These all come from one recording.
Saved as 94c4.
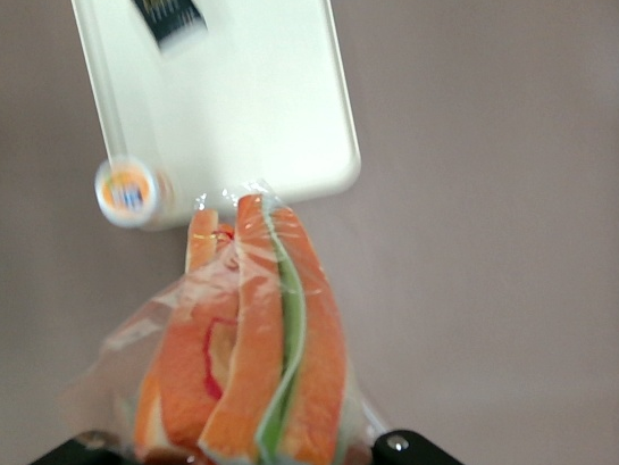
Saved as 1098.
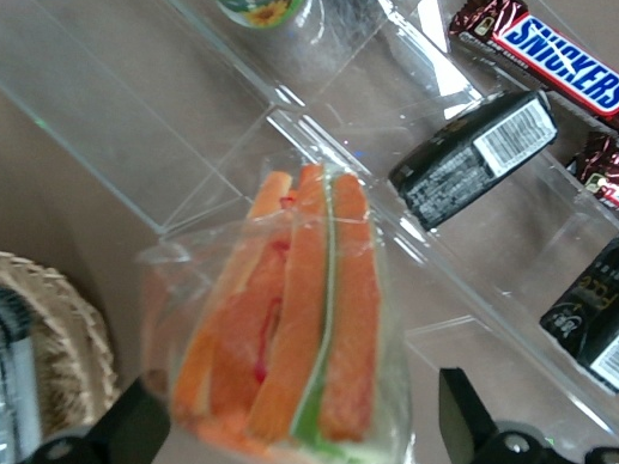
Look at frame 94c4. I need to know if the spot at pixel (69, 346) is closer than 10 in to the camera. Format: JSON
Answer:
{"value": false}
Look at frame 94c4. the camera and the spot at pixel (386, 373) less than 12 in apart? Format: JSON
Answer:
{"value": false}
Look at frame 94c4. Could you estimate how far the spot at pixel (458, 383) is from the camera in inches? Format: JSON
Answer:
{"value_in": 20.4}
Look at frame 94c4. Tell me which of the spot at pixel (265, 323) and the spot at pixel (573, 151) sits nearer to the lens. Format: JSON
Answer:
{"value": "spot at pixel (265, 323)"}
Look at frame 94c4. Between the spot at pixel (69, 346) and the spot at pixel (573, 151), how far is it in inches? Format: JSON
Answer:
{"value_in": 24.2}
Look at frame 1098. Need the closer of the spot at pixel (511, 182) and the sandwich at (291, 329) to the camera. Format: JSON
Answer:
{"value": "sandwich at (291, 329)"}
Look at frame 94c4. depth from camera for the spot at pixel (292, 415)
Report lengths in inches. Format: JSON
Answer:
{"value_in": 3.4}
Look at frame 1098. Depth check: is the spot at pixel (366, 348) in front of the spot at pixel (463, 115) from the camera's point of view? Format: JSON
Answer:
{"value": true}
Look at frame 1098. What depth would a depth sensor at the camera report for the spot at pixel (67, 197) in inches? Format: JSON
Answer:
{"value_in": 14.2}
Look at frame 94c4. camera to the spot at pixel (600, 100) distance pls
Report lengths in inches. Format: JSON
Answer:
{"value_in": 20.3}
